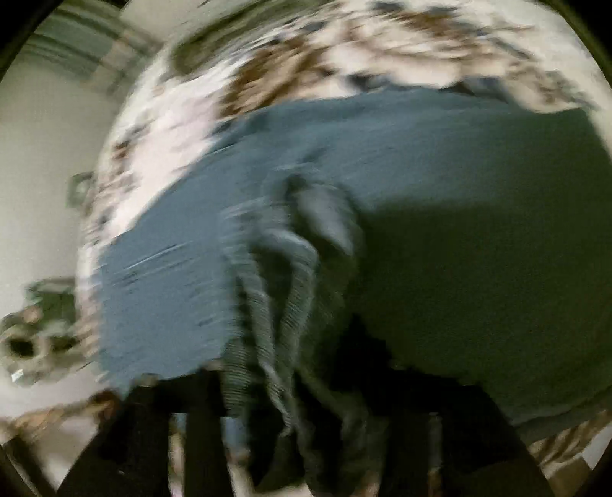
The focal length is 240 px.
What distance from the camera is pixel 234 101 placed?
210mm

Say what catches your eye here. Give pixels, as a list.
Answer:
- pants [287, 268]

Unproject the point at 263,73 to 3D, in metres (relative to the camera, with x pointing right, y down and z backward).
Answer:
(-0.047, -0.203, -0.201)

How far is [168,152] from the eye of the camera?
0.252m

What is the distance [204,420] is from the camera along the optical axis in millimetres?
49

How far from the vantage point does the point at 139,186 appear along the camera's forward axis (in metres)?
0.275

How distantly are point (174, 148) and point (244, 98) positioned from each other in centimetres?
11.4

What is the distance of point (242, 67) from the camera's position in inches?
8.64

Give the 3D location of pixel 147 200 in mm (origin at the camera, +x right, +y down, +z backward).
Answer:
(-209, -74, -253)

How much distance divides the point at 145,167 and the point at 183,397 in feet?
1.138

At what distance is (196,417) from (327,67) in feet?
0.854

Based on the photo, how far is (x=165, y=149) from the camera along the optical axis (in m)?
0.257

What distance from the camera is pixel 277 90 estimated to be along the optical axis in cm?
18.7

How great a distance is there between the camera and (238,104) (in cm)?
20.6

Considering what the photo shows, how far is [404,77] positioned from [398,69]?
0.012 meters
